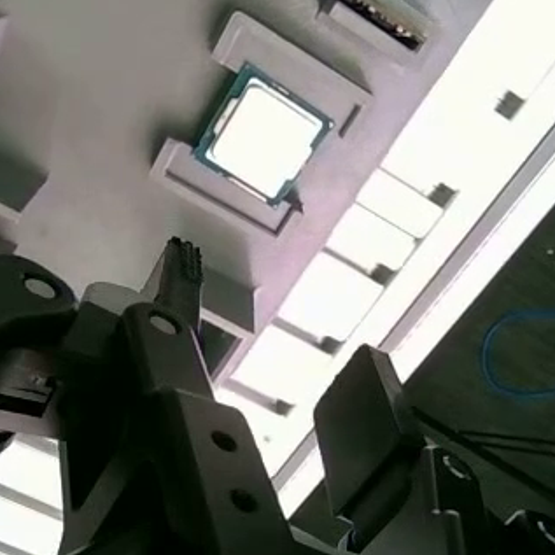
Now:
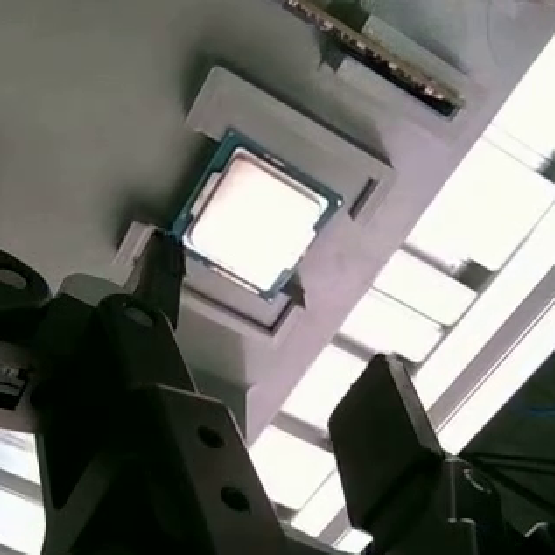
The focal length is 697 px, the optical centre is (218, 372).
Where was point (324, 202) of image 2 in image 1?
[319, 123]
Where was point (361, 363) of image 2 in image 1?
[348, 270]
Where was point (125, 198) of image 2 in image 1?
[160, 121]
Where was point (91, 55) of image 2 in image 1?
[138, 2]
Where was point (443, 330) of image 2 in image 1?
[415, 241]
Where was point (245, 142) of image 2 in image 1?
[258, 74]
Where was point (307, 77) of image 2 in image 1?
[307, 23]
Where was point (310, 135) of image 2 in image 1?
[309, 68]
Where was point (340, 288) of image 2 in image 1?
[331, 199]
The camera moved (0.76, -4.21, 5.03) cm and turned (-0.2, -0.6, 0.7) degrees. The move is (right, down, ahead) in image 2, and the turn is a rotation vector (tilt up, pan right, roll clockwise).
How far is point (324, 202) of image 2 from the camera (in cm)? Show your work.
Match in image 1: (319, 123)
Lens distortion: small
Corrected for the turn = (319, 123) rotated by (0.2, 0.6, -0.7) degrees = (324, 119)
Disparity in y = 119 - 202 = -83 px
Pixels from centre = 119 - 372 = -253 px
Depth = (focal length × move down - pixels from centre × move ahead) / disparity = (697 × (-4.21) - (-253) × 5.03) / (-83) = (-2934.37 - (-1272.59)) / (-83) = -1661.78 / (-83) = 20.0 cm
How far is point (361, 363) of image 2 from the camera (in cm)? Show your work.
Match in image 1: (348, 270)
Lens distortion: small
Corrected for the turn = (348, 270) rotated by (0.2, 0.6, -0.7) degrees = (354, 266)
Disparity in y = 266 - 363 = -97 px
Pixels from centre = 266 - 372 = -106 px
Depth = (focal length × move down - pixels from centre × move ahead) / disparity = (697 × (-4.21) - (-106) × 5.03) / (-97) = (-2934.37 - (-533.18)) / (-97) = -2401.19 / (-97) = 24.8 cm
